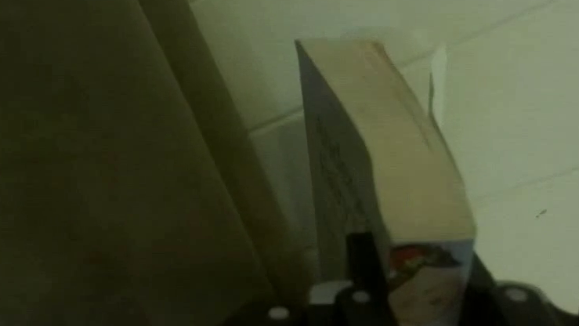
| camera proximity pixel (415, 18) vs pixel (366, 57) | Pixel (366, 57). |
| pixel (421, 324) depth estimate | 5.6 inches. |
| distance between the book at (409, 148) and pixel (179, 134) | 4.7 inches. |
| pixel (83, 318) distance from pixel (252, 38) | 7.3 inches. |
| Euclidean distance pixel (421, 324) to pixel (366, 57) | 3.9 inches. |
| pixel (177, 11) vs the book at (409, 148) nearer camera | The book at (409, 148). |
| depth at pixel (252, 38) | 13.4 inches. |
